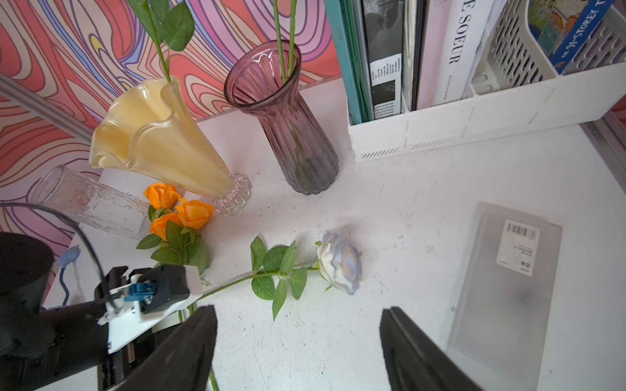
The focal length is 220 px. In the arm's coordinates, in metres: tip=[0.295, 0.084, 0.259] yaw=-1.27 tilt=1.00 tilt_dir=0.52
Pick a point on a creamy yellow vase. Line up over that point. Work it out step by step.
Creamy yellow vase: at (148, 139)
Going straight down, the gripper lands at: (361, 323)
Gap right in the image ≈ -0.209 m
Gap up in the image ≈ 0.180 m
Image right, in the arm's axes = (cos(yaw), sin(yaw)) = (cos(-1.27), sin(-1.27)) = (0.296, -0.955)
Image up, in the arm's axes = (-sin(yaw), cos(yaw)) = (0.955, 0.296)
Move = gap right × image right + gap up × image up = -0.209 × (0.296, -0.955) + 0.180 × (0.955, 0.296) = (0.110, 0.253) m
Target = tip + move = (0.295, 0.084) + (0.110, 0.253) = (0.405, 0.337) m
Length of the move = √(0.110² + 0.253²) = 0.276 m
Already lined up (within 0.02 m)? 0.276 ≥ 0.02, so no
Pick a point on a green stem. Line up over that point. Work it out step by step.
Green stem: at (281, 57)
Going straight down, the gripper lands at: (361, 323)
Gap right in the image ≈ -0.042 m
Gap up in the image ≈ 0.259 m
Image right, in the arm's axes = (cos(yaw), sin(yaw)) = (cos(-1.27), sin(-1.27)) = (0.296, -0.955)
Image up, in the arm's axes = (-sin(yaw), cos(yaw)) = (0.955, 0.296)
Move = gap right × image right + gap up × image up = -0.042 × (0.296, -0.955) + 0.259 × (0.955, 0.296) = (0.235, 0.117) m
Target = tip + move = (0.295, 0.084) + (0.235, 0.117) = (0.530, 0.201) m
Length of the move = √(0.235² + 0.117²) = 0.263 m
Already lined up (within 0.02 m)? 0.263 ≥ 0.02, so no
